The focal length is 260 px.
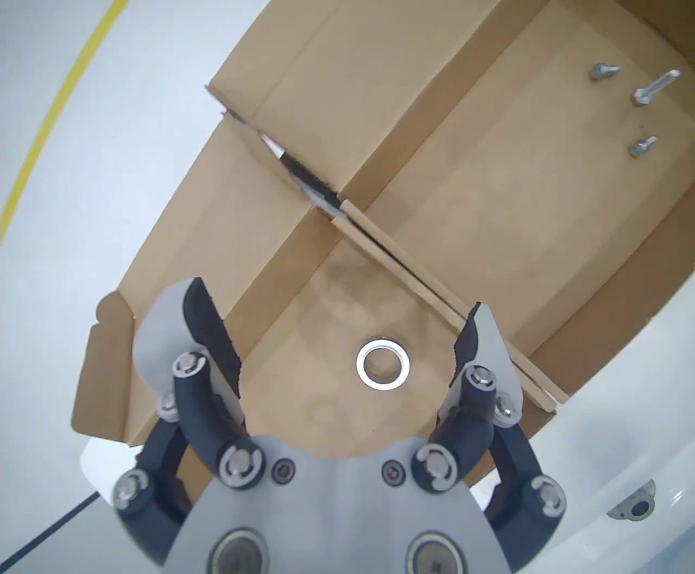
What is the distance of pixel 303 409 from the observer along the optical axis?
0.276m

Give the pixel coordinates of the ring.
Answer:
(381, 368)

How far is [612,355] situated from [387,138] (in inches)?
8.34

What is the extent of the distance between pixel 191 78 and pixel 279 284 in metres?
1.279

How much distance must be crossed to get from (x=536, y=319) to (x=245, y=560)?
26.6cm

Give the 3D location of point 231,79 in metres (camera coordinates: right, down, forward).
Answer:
(-0.123, -0.241, 0.284)

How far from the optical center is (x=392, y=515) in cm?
5.2

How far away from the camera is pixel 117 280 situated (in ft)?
3.796

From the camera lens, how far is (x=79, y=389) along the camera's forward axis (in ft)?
0.877

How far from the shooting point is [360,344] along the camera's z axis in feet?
0.845

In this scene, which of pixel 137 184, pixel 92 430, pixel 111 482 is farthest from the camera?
pixel 137 184

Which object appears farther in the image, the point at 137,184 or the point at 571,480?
the point at 137,184

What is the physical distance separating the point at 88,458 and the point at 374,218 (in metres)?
0.527

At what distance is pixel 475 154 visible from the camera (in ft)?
0.733

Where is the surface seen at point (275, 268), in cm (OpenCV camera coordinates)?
(-5.3, -1.8, 21.5)

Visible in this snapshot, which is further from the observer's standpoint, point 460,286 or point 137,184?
point 137,184

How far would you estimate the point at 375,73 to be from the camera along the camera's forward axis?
189mm

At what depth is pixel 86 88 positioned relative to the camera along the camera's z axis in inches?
42.99
